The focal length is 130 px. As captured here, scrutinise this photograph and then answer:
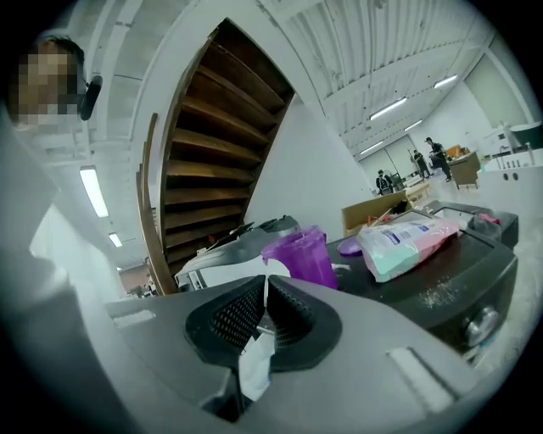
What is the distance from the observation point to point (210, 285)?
551 millimetres

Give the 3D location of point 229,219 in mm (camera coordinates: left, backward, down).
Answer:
(650, -2007, 100)

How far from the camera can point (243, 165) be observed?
1607 millimetres

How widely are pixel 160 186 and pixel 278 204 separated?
1371 millimetres

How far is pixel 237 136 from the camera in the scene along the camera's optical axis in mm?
1261

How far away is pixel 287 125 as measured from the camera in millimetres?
1534

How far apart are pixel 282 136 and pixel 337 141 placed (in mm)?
722

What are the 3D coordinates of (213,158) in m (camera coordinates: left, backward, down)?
(0.589, -1.218, -0.564)

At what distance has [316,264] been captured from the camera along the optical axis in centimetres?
26.4

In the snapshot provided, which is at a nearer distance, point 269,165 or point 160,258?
point 160,258

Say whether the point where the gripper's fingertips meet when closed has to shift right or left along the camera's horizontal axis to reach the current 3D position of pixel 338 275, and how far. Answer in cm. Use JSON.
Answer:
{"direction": "right", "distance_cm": 20.7}

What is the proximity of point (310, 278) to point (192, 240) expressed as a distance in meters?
1.606

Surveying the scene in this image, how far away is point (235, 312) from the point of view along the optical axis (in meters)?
0.063

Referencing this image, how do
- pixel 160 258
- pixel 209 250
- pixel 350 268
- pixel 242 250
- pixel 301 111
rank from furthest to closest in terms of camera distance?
1. pixel 301 111
2. pixel 160 258
3. pixel 209 250
4. pixel 242 250
5. pixel 350 268

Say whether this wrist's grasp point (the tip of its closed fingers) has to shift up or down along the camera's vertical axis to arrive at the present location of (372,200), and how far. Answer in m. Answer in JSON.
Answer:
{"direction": "up", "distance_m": 0.154}

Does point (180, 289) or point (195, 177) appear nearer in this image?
point (180, 289)

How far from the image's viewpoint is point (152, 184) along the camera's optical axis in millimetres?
1161

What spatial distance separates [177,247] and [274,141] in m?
1.914

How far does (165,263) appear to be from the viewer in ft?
3.696

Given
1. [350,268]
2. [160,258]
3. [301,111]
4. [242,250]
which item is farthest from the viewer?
[301,111]

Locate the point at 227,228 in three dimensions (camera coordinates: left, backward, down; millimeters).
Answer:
(665, -1961, 246)

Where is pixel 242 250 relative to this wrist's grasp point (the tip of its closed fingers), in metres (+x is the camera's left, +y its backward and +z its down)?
(0.124, -0.479, 0.125)

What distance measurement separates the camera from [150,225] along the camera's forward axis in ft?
3.723

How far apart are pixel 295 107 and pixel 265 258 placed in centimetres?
195.8

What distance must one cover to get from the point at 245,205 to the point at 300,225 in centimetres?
89.1

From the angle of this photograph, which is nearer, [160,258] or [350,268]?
[350,268]

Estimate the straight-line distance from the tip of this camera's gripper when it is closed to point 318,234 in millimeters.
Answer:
209
